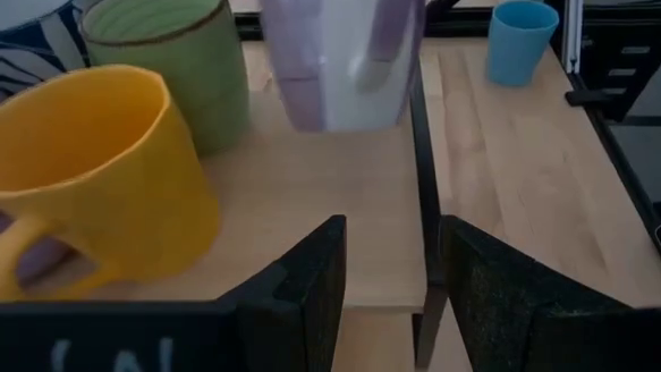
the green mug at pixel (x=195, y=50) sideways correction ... 11.0 centimetres left.
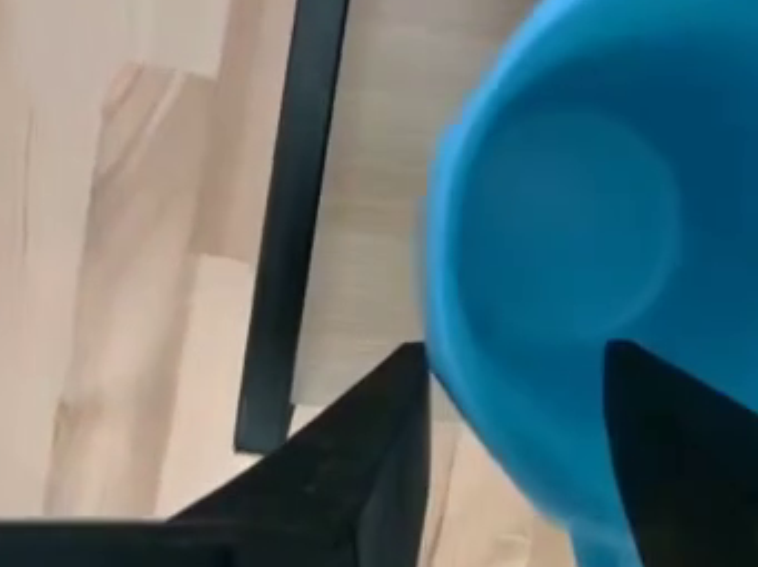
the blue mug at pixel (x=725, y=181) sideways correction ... 4.6 centimetres right.
